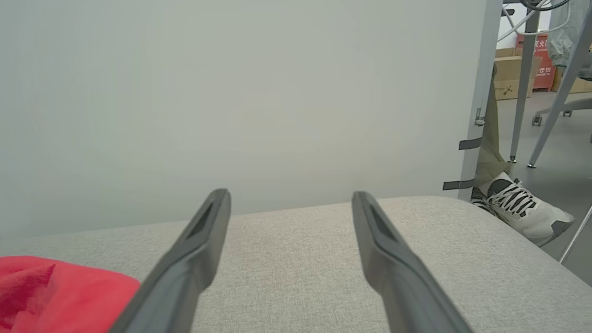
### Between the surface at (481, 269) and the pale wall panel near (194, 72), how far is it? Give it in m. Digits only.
0.552

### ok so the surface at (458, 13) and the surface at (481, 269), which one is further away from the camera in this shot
surface at (458, 13)

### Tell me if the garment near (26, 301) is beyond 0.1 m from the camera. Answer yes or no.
Yes

